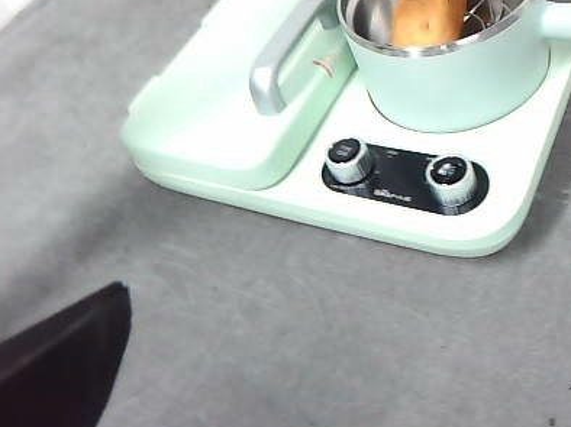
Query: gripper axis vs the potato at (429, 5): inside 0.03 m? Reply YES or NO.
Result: NO
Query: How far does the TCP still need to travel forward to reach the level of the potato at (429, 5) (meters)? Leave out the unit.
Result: 0.390
